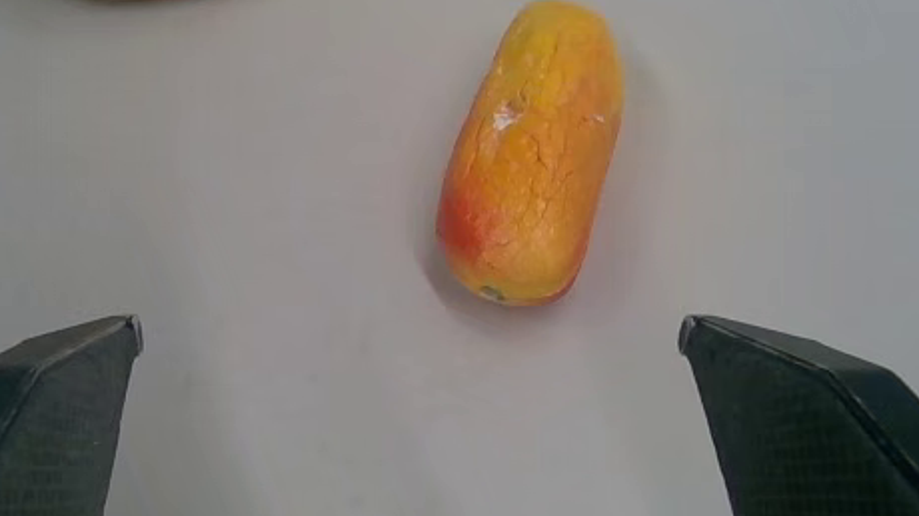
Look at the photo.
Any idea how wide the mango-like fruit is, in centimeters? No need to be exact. 5 cm
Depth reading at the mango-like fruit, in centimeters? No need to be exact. 23 cm
